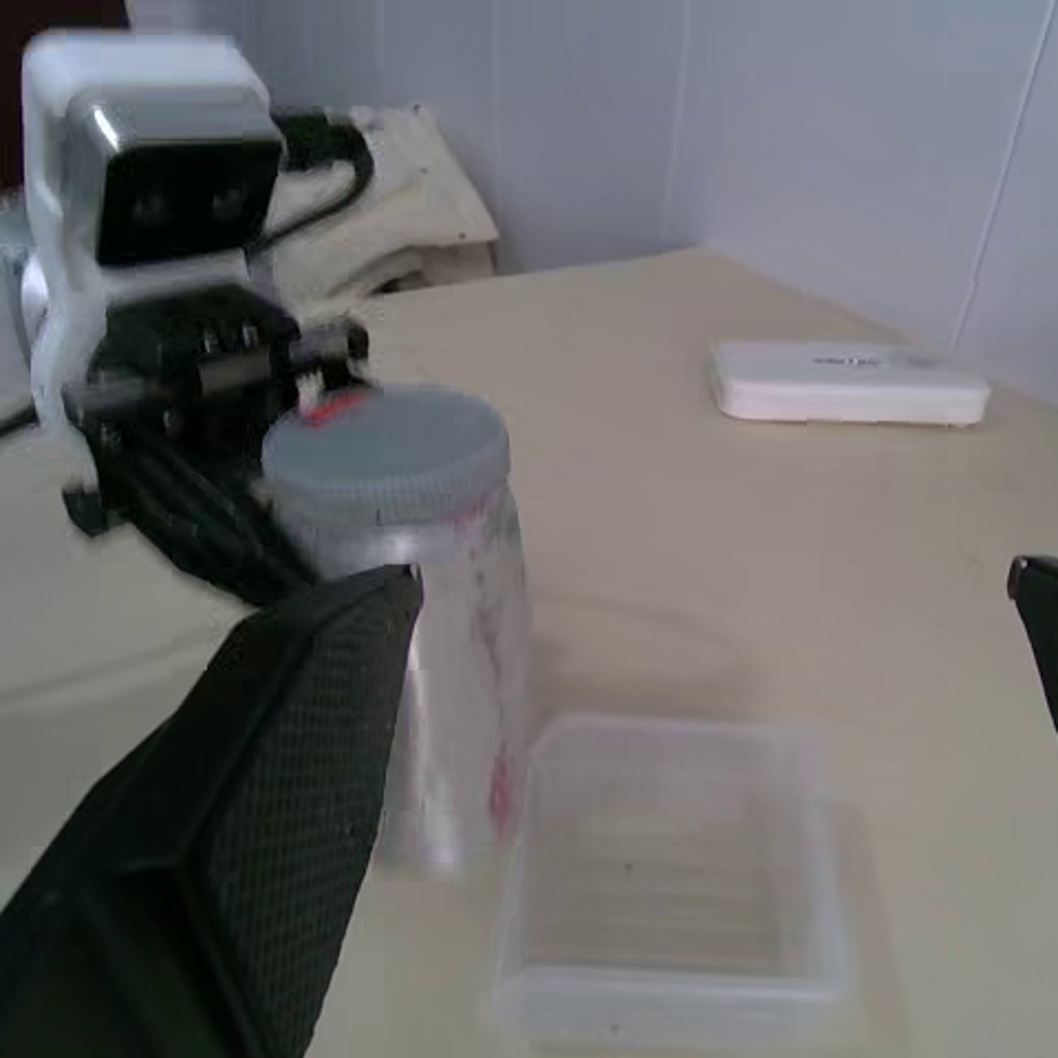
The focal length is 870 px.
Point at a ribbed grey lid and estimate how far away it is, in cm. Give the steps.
Position in the image: (320, 452)
Edges: (263, 463), (507, 450)
Size in pixels = √((507 − 263)² + (463 − 450)²) = 244 px
Real size ≈ 5.5 cm
Depth = focal length × real size / size in pixels = 870 × 5.5 / 244 = 19.6 cm
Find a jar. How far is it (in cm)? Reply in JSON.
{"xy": [380, 474], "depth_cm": 19.1}
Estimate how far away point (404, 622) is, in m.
0.101
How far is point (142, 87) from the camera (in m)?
0.185
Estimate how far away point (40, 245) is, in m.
0.212
